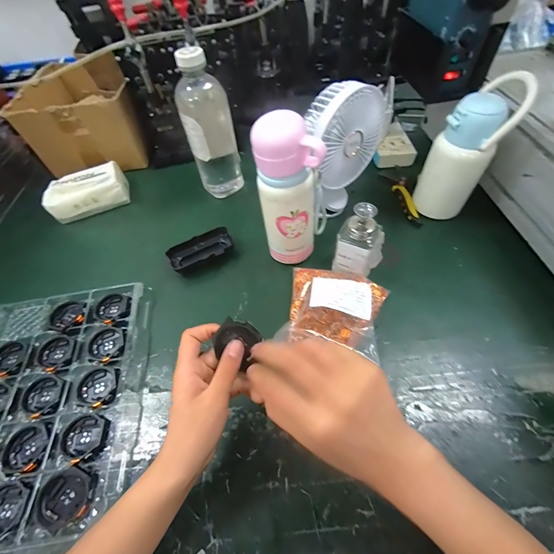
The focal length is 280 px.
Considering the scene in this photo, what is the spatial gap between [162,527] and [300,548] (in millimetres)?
131

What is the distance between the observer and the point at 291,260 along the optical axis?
45.4 cm

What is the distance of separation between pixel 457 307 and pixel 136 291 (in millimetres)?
476

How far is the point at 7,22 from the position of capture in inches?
32.77

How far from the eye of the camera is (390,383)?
0.35 metres

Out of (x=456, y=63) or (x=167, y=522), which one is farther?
(x=456, y=63)

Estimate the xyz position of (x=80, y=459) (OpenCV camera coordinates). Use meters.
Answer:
(-0.218, 0.202, 0.314)

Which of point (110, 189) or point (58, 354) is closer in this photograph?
point (58, 354)

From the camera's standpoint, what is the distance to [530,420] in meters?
0.32

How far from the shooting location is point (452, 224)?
488mm

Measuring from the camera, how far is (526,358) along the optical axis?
0.36 m

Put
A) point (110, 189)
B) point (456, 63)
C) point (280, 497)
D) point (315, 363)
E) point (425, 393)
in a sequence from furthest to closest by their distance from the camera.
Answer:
point (110, 189) > point (456, 63) > point (425, 393) > point (280, 497) > point (315, 363)

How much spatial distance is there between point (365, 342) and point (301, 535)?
0.679ft

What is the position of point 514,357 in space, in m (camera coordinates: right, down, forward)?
(0.301, 0.102, 0.358)

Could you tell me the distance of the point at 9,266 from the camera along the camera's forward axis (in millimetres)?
543

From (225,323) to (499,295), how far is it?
1.265 ft

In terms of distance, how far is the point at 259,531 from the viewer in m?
0.28

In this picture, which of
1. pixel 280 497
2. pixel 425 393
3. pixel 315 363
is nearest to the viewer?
pixel 315 363

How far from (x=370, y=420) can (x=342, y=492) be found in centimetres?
15.5

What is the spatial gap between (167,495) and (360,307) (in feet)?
0.91

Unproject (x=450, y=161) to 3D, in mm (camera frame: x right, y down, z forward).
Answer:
(265, -176, 431)

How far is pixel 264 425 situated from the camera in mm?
333

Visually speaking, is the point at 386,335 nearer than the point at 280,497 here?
No
